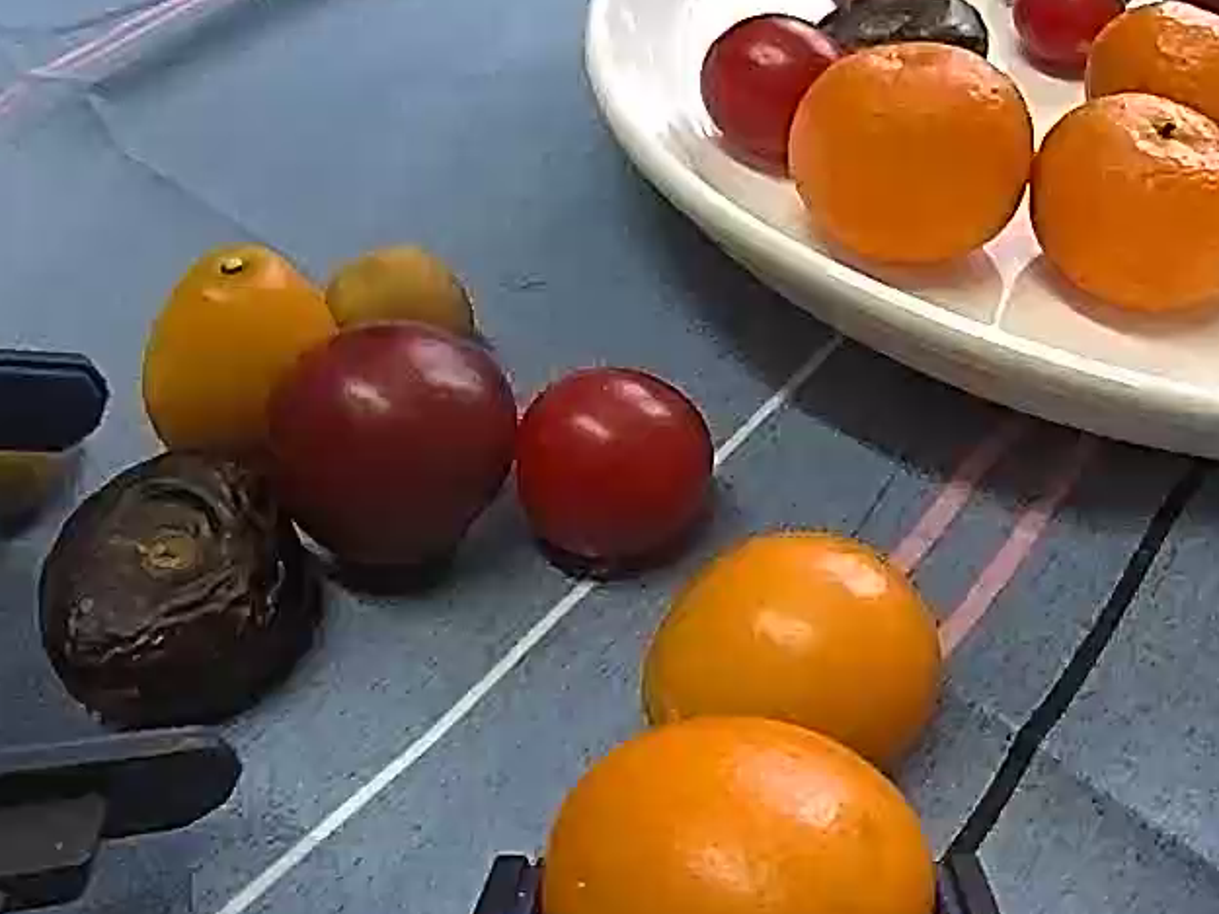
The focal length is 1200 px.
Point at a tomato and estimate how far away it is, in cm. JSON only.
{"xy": [609, 443], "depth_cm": 17.7}
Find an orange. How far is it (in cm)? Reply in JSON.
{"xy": [738, 881], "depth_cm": 10.4}
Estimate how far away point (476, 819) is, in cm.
16.5
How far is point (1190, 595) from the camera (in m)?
0.177
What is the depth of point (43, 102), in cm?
28.8
